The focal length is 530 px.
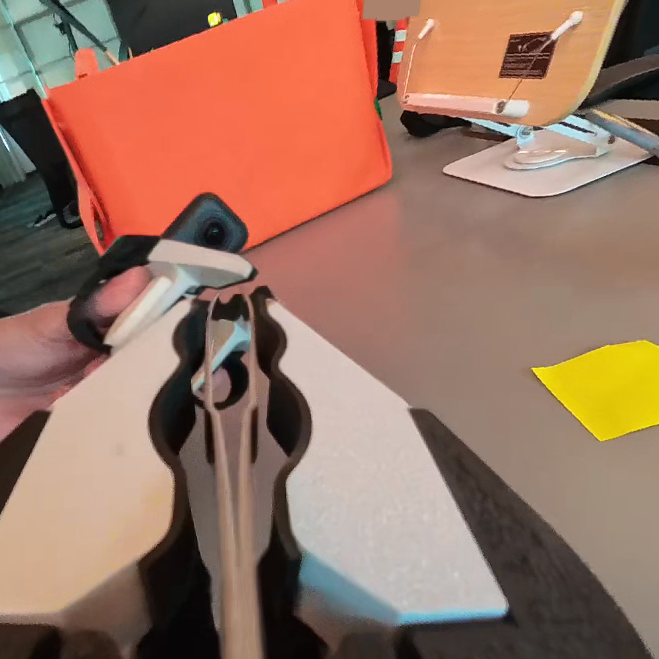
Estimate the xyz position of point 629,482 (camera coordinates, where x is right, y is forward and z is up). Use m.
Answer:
(0.154, 0.317, -0.085)

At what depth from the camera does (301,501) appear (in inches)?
3.01

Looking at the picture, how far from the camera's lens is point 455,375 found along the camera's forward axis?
0.424 meters

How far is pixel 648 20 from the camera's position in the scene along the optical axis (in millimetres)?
1240

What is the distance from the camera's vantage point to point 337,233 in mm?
737

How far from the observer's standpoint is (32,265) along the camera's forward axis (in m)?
3.707

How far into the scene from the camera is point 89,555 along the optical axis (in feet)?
0.208

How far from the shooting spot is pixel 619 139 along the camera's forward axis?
74.7cm

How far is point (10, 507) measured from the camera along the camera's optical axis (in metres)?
0.068

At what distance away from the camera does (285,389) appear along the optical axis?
10.1 cm
